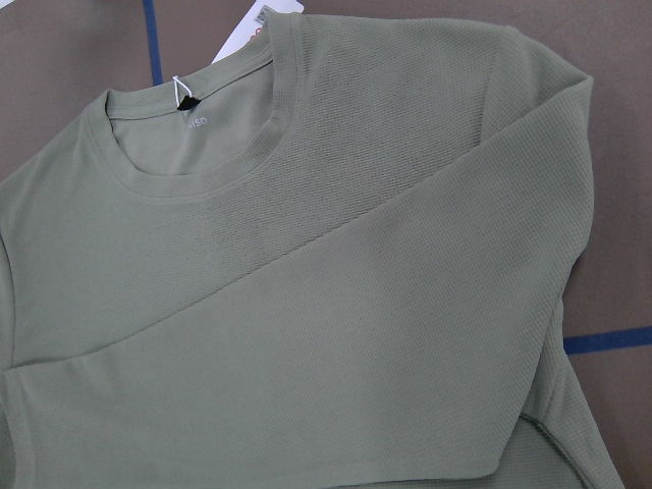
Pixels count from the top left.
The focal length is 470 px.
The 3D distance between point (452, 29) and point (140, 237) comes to 0.28m.
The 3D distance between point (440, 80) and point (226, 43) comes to 0.17m.
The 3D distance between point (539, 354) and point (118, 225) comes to 0.33m.
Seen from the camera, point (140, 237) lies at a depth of 0.39m.
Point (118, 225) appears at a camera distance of 0.40m.
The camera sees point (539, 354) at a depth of 0.26m.
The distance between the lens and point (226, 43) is 0.37m.
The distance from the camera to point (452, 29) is 0.31m.
